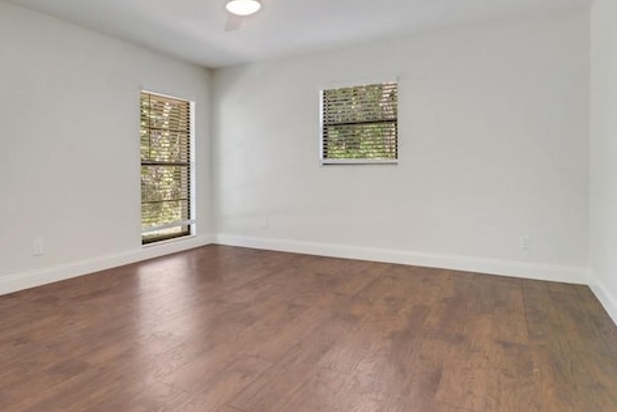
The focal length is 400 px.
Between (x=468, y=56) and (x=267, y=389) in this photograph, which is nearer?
(x=267, y=389)

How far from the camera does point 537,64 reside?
3.97 m

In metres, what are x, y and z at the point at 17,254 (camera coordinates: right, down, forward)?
(-2.63, 0.44, 3.40)

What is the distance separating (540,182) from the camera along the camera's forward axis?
13.2ft

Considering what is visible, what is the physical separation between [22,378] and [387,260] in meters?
3.66

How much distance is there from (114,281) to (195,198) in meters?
1.99

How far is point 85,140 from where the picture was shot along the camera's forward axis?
397cm

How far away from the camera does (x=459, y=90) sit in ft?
14.1

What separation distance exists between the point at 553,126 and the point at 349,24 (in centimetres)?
217

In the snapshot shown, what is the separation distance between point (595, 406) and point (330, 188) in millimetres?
3461

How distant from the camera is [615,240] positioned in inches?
118

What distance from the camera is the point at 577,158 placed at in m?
3.87

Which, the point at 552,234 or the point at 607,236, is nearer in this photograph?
the point at 607,236

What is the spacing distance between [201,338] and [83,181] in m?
2.47

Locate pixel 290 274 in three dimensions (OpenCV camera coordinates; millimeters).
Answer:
(-200, 711, 4183)

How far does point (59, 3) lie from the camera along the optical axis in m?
3.31

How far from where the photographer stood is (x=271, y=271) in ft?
14.0

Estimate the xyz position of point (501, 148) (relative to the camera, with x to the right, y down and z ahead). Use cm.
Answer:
(191, -58, 415)

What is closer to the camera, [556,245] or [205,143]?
[556,245]

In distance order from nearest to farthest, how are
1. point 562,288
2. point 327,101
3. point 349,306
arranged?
1. point 349,306
2. point 562,288
3. point 327,101

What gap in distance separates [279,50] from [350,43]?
876 millimetres

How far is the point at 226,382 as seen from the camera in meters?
2.00

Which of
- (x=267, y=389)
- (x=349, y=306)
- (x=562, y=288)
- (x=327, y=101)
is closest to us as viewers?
(x=267, y=389)
